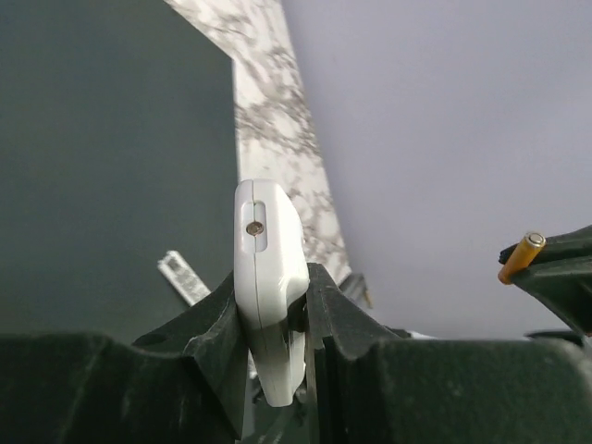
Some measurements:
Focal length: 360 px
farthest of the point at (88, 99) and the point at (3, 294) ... the point at (88, 99)
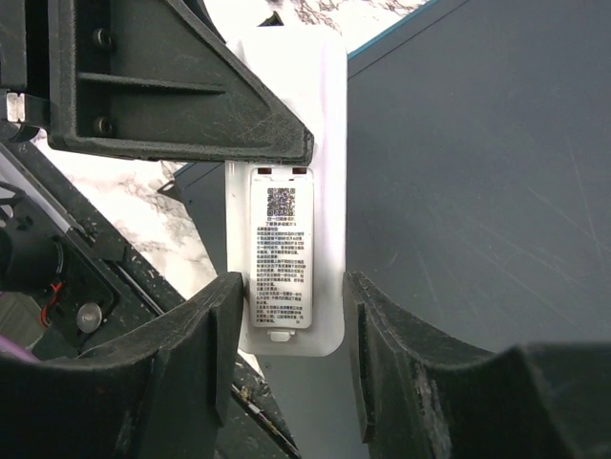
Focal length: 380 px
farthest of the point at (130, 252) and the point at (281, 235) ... the point at (130, 252)
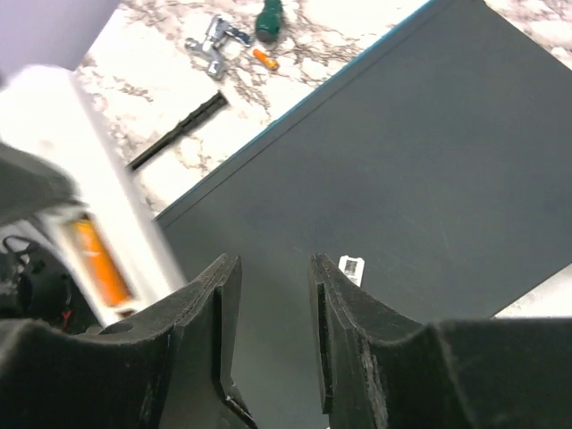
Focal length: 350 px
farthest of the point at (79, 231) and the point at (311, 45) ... the point at (311, 45)
